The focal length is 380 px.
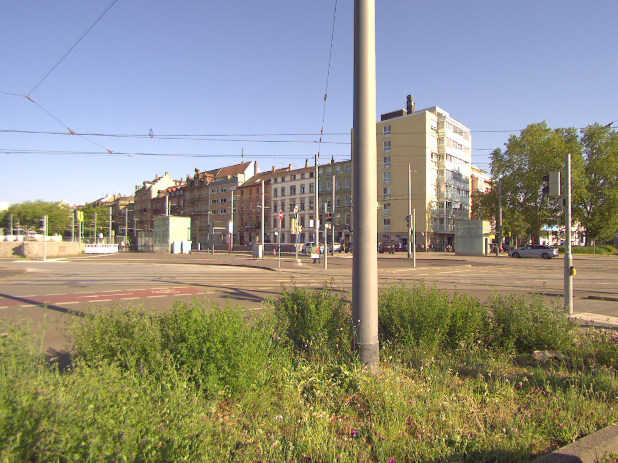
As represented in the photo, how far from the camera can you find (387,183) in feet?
222

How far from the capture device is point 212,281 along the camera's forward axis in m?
13.7

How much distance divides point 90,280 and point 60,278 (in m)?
1.37

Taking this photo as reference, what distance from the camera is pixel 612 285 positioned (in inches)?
500

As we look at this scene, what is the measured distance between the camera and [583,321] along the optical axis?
7.24 m

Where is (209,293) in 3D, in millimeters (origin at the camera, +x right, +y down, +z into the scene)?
(-2786, 1673, 10754)

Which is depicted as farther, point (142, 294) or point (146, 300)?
point (142, 294)

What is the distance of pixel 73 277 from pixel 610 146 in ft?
232

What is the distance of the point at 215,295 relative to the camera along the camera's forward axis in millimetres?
10336

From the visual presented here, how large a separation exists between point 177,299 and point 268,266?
11.7m

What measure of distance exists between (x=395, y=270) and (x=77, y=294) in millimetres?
13869

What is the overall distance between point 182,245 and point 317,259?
22684mm

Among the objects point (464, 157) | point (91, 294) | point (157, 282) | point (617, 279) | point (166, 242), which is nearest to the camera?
point (91, 294)

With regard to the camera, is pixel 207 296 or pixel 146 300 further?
pixel 207 296

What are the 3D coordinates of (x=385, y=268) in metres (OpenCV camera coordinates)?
(4.05, 1.89, 19.93)

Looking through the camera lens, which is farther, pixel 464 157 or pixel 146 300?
pixel 464 157

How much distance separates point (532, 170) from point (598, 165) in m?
8.71

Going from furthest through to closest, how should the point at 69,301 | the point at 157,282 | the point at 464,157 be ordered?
the point at 464,157 > the point at 157,282 > the point at 69,301

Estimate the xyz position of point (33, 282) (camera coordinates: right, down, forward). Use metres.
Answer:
(-9.46, 1.69, 13.24)

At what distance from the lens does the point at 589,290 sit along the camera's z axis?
11737 millimetres

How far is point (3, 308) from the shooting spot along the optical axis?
8.36 meters

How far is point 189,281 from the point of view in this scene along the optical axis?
1359cm

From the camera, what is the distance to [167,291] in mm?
10866
